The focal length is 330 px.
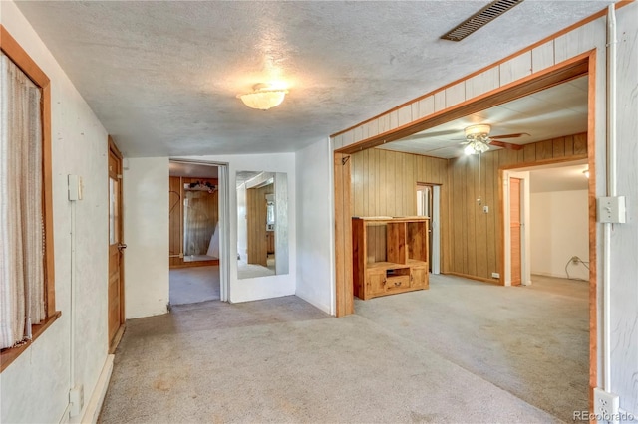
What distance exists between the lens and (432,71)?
6.64 feet

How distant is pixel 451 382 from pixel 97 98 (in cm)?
307

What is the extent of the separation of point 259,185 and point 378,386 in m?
3.25

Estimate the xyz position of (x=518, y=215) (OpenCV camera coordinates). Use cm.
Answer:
(350, 6, 579)

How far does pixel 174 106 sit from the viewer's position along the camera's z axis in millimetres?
2443

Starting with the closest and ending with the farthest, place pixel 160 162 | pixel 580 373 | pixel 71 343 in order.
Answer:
pixel 71 343, pixel 580 373, pixel 160 162

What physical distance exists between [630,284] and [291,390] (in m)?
1.96

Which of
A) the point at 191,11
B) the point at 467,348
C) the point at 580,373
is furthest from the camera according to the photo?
the point at 467,348

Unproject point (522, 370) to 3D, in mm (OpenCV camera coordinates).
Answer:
(1535, 1197, 2488)

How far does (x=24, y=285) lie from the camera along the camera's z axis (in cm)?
124

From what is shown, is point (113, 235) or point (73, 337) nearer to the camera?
point (73, 337)

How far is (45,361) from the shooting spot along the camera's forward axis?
1373mm

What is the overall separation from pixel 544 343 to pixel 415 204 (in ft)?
10.9

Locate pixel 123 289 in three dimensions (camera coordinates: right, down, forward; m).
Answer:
(-2.29, 0.90, 3.86)

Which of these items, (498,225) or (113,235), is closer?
(113,235)

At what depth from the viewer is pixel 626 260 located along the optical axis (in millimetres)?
1438

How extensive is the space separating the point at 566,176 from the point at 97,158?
6.84 metres

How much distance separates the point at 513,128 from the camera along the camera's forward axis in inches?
162

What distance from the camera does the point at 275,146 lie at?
423 centimetres

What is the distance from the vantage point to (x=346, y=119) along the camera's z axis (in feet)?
10.2

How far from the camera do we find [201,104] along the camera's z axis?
95.1 inches

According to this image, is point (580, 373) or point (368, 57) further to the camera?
point (580, 373)

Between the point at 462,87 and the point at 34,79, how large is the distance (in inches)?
89.2
